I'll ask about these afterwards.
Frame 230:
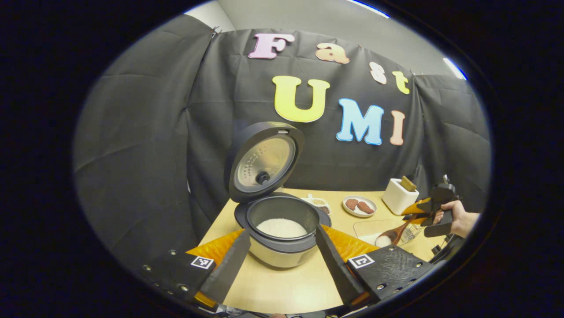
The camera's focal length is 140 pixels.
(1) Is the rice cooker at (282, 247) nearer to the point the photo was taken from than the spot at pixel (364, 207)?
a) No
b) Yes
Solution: b
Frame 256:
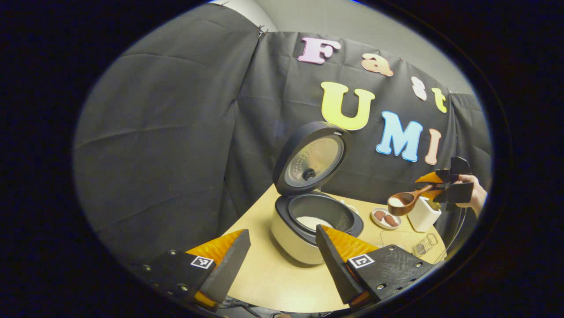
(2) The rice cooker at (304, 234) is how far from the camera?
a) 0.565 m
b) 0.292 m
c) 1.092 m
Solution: b
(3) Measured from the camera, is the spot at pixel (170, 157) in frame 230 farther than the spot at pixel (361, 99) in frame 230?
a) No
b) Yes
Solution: a
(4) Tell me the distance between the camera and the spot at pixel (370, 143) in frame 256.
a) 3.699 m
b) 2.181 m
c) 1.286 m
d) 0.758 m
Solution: d
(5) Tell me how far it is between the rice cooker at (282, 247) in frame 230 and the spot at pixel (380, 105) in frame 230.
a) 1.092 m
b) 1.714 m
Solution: a
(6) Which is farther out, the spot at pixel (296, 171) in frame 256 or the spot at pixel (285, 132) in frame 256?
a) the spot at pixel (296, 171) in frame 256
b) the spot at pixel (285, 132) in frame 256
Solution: b
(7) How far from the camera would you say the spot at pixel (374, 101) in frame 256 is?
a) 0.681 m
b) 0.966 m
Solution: a
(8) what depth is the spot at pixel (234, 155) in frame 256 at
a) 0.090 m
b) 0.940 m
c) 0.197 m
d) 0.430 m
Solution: b
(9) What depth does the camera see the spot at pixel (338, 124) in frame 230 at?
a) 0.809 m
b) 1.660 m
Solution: a
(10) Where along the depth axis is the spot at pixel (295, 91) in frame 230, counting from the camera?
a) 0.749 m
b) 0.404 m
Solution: a
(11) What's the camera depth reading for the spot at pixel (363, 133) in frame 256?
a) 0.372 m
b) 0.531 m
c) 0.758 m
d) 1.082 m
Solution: c
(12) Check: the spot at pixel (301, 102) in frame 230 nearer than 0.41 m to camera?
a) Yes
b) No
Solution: b
